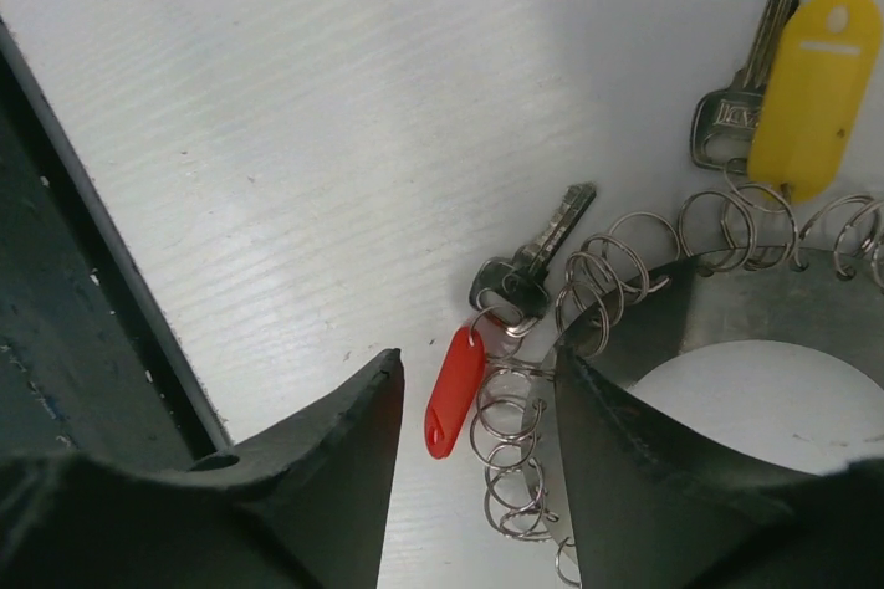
Q: Seen from the camera, is the motion left or right when the hand shifts sideways from where the red-tagged key at (461,372) is to where the bare silver key blade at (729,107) is?
A: Right
Q: I want a half-size crop that excludes the bare silver key blade. Which half do I discard, right or left?
A: Right
Q: Pulling a blind down over this picture from the top, which disappears first: the red-tagged key at (461,372) or the bare silver key blade?
A: The bare silver key blade
Q: To make the yellow-tagged key at (832,36) bump the red-tagged key at (461,372) by a sideways shove, should the shove go rightward or leftward, as the camera sees it?
A: Leftward
